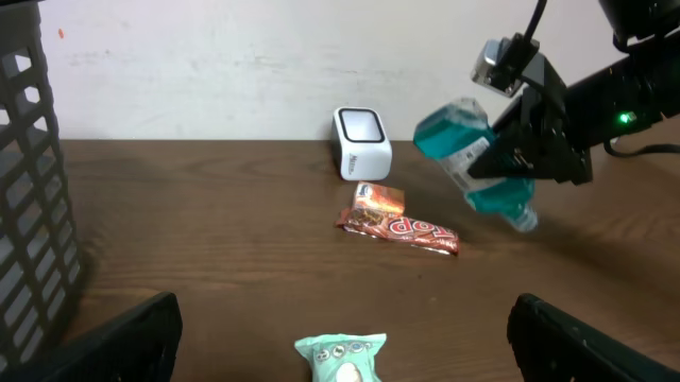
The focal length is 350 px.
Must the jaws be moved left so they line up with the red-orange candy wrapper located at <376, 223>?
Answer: no
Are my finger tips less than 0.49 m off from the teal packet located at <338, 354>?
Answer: yes
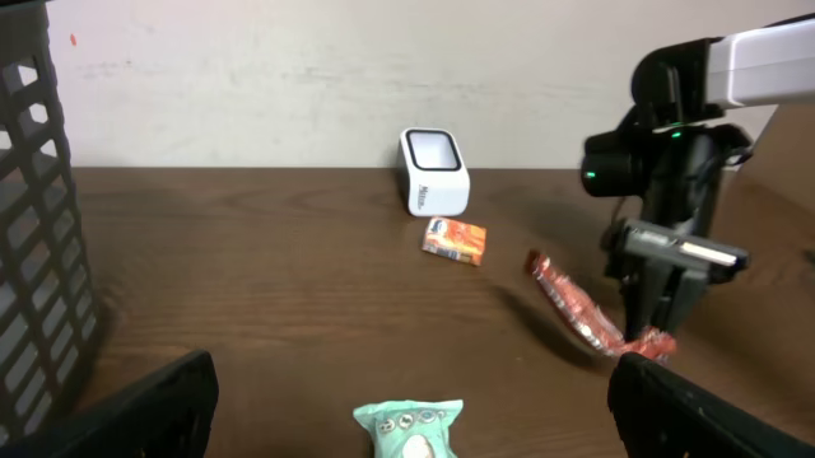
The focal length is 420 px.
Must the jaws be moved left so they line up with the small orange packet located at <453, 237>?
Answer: no
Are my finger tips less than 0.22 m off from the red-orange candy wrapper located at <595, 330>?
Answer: no
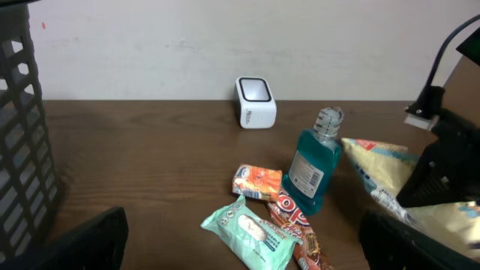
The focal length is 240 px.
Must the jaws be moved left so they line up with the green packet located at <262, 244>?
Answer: no
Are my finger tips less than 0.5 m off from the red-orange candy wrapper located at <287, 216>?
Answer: yes
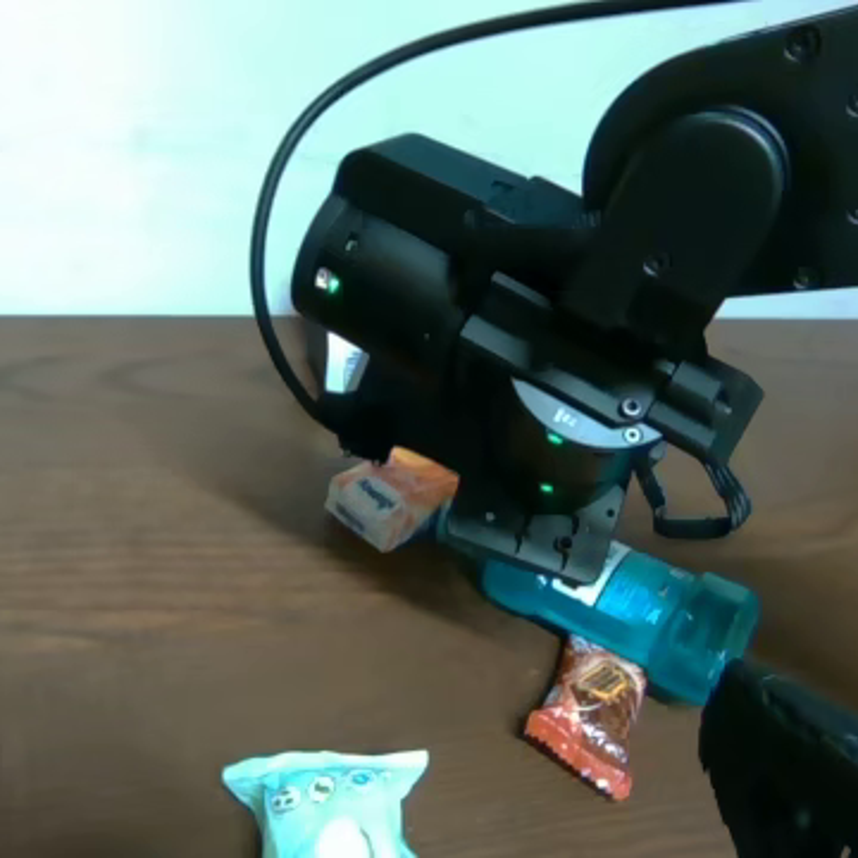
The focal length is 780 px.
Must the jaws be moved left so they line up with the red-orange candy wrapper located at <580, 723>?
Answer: no
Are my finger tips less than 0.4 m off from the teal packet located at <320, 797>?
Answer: yes
